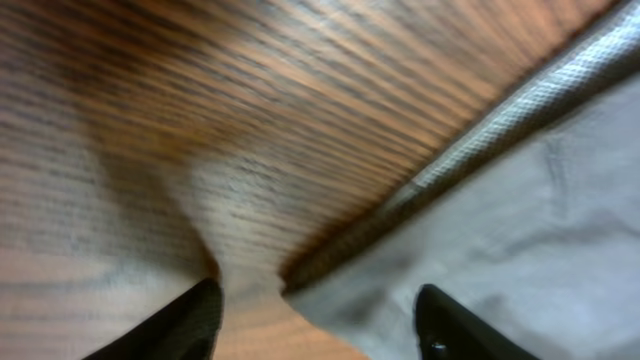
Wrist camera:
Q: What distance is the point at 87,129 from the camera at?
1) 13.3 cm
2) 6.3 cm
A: 2)
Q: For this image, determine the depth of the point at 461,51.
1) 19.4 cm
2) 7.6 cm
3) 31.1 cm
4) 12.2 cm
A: 2)
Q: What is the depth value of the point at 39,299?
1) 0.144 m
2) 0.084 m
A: 2)
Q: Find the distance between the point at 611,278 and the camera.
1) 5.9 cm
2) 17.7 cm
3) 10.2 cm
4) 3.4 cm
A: 2)
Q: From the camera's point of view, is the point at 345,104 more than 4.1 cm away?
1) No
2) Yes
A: 2)
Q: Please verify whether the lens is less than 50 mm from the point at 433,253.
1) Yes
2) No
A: 2)
